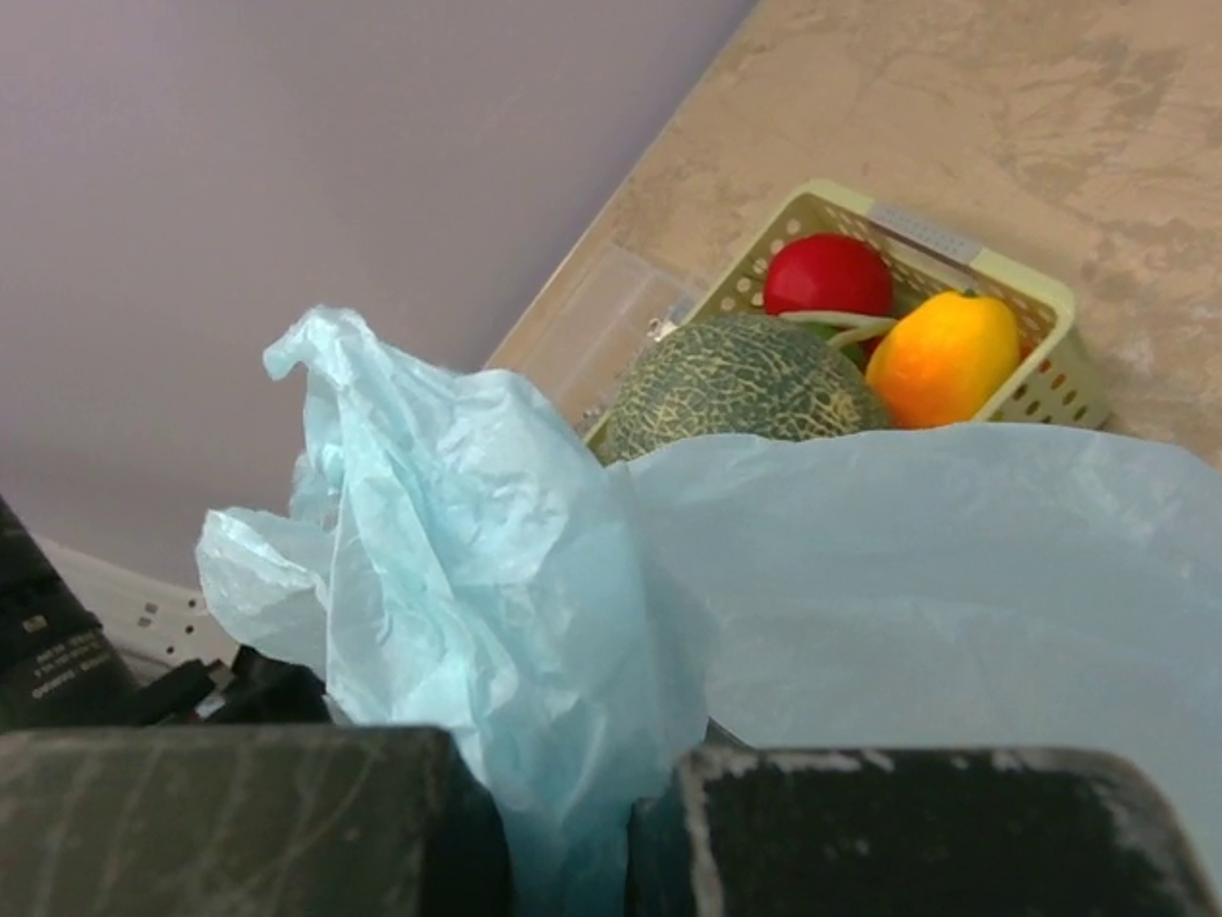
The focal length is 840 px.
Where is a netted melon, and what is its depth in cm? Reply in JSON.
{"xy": [740, 375], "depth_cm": 31.2}
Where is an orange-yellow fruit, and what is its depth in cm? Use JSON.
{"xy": [944, 358], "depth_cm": 35.1}
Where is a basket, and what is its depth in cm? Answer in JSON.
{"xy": [939, 261], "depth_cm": 41.4}
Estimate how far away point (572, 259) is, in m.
0.835
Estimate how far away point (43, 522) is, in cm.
83.1
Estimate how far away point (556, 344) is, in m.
0.780
